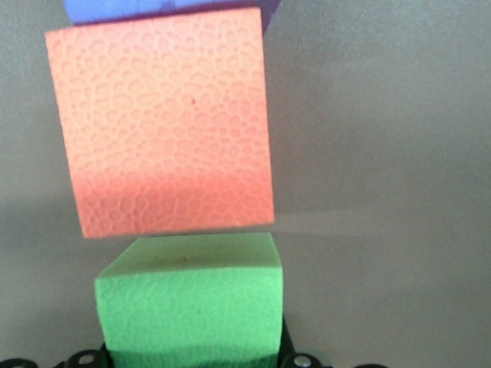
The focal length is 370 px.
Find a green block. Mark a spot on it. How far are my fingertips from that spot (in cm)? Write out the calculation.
Where the fingertips would meet: at (204, 338), depth ≈ 16.4 cm
Green block: at (189, 304), depth ≈ 11.1 cm
Ahead = object depth − fingertip depth = 11.1 − 16.4 = -5.3 cm
Right of the fingertips ≈ -0.1 cm
Down from the fingertips ≈ -3.0 cm
Distance = √(ahead² + right² + down²) = √((-5.3)² + (-0.1)² + (-3.0)²) = 6.1 cm
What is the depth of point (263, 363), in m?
0.114
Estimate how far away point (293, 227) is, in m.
0.173
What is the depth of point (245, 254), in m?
0.126
